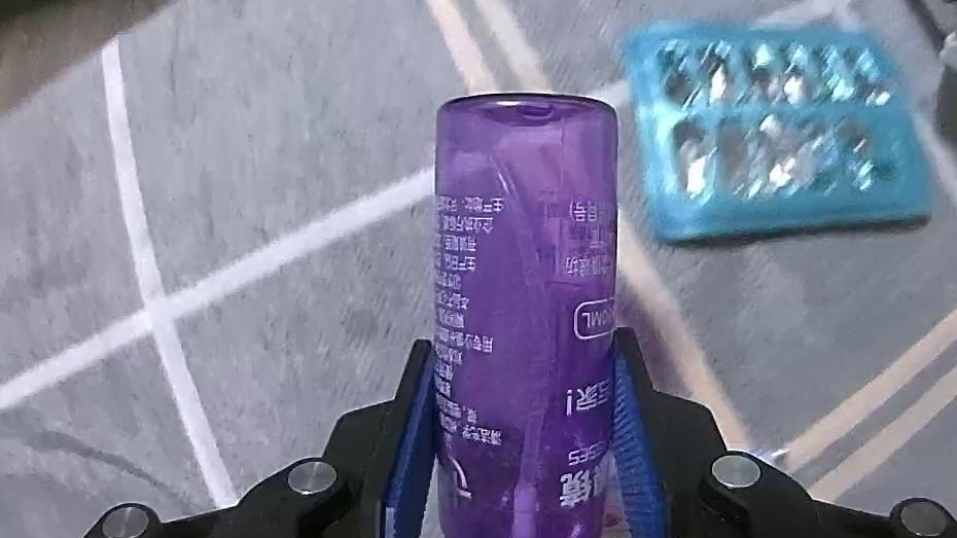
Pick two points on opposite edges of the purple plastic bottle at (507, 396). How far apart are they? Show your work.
Physical span ≈ 2.9 cm
Edges: (436, 396), (612, 398)
Apparent span = √((612 − 436)² + (398 − 396)²) = 176 px
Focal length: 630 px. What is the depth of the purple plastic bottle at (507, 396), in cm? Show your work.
Distance = focal length × physical span ÷ apparent span = 630 × 2.9 ÷ 176 = 10.4 cm
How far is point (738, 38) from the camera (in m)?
0.189
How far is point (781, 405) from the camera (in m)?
0.159
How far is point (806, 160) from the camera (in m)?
0.173
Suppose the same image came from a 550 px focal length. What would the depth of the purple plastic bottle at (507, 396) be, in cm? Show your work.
Distance = focal length × physical span ÷ apparent span = 550 × 2.9 ÷ 176 = 9.1 cm
